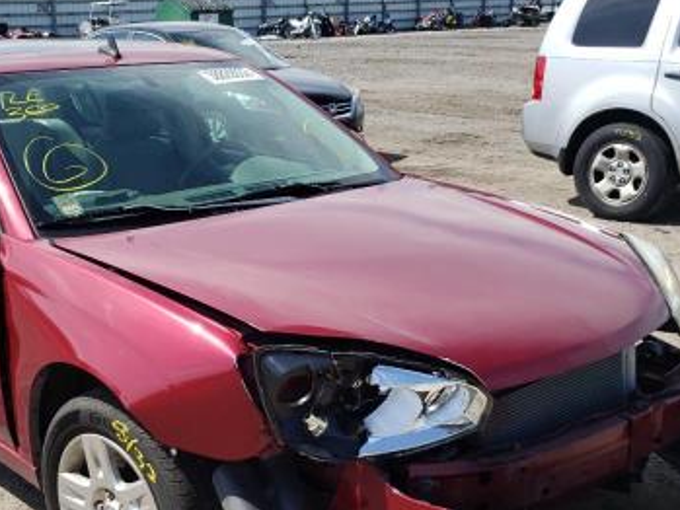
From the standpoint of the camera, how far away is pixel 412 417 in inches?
101

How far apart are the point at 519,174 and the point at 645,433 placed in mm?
7997

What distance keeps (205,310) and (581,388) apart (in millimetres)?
1046

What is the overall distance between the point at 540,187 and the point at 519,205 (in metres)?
6.28

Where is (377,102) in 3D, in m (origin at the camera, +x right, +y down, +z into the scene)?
(0.59, -2.50, 17.58)

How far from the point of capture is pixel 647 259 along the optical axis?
353cm

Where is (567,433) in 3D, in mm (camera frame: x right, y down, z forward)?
(599, 472, 2807)

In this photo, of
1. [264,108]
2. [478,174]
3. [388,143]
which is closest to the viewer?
[264,108]

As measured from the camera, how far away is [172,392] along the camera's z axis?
265cm

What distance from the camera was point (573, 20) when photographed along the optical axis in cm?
869

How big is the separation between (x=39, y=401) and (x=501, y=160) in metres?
9.03

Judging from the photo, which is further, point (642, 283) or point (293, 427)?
point (642, 283)

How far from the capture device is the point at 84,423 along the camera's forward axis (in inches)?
116

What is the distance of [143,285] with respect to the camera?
288 centimetres

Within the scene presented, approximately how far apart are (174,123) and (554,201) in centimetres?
615

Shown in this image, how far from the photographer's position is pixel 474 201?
3.93 meters

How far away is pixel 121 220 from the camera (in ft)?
11.0

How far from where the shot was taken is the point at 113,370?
2798mm

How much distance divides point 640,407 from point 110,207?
5.74 ft

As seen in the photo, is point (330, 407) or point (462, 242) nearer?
point (330, 407)

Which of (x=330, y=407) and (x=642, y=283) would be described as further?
(x=642, y=283)

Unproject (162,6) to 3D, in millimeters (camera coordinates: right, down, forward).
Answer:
(-5793, -8082, 34405)

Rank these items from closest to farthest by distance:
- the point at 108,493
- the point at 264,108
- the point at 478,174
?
the point at 108,493 < the point at 264,108 < the point at 478,174
